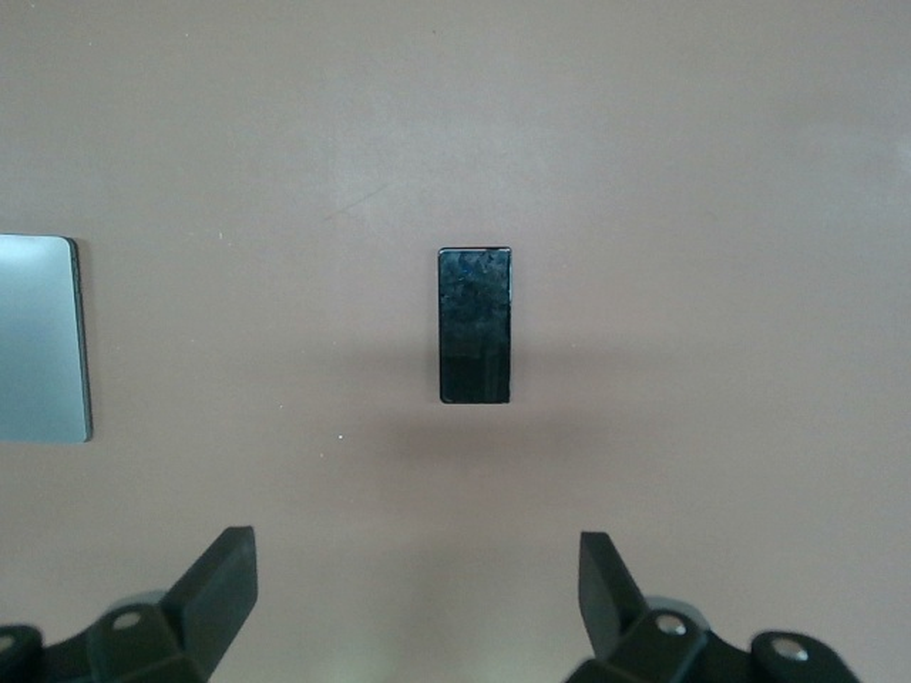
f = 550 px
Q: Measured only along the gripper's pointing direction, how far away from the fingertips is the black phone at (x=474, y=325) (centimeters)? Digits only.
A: 39.0
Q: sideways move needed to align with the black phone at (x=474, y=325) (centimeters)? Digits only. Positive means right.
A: 3.0
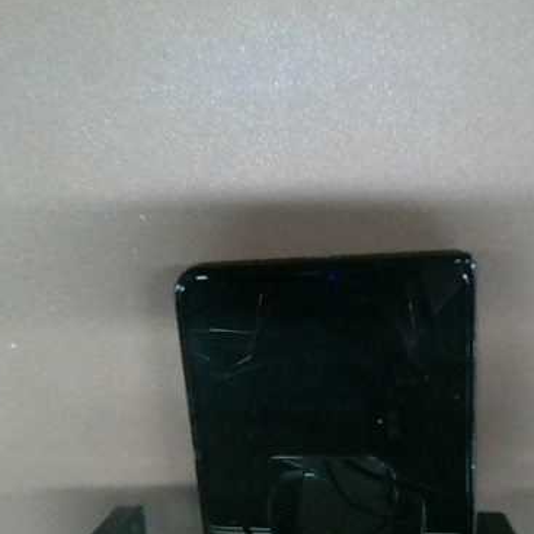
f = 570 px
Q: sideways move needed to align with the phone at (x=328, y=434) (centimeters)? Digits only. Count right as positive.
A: 0.5
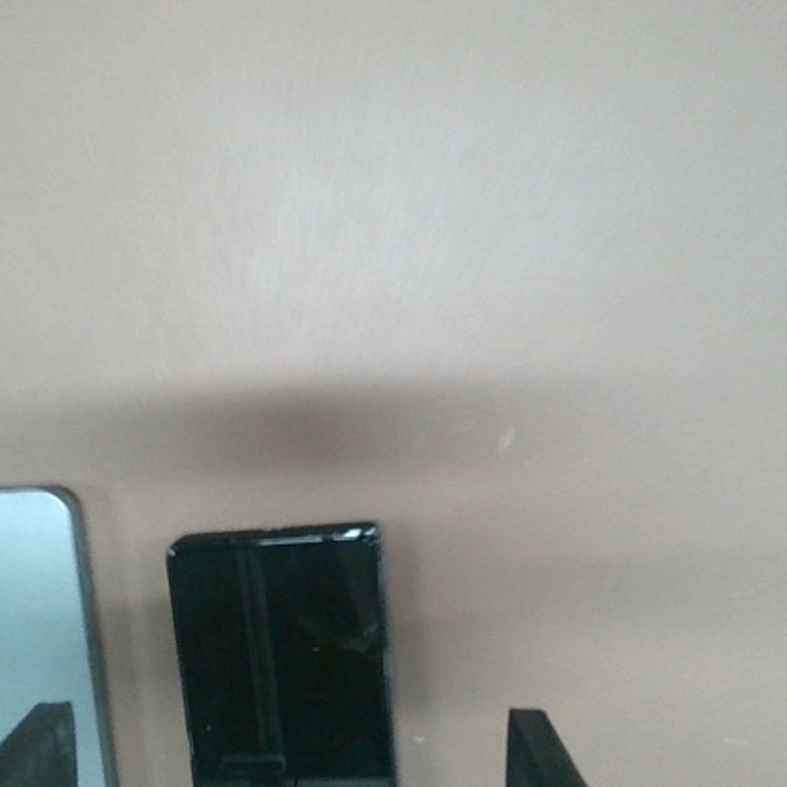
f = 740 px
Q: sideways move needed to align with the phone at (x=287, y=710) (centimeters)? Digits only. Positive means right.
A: -0.9
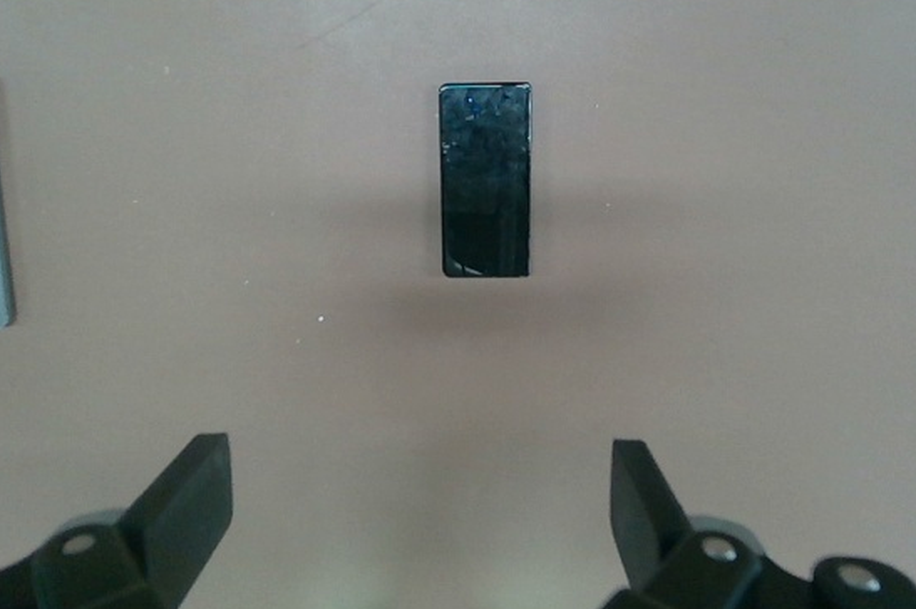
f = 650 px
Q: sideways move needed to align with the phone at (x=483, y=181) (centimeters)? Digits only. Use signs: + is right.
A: 2.5
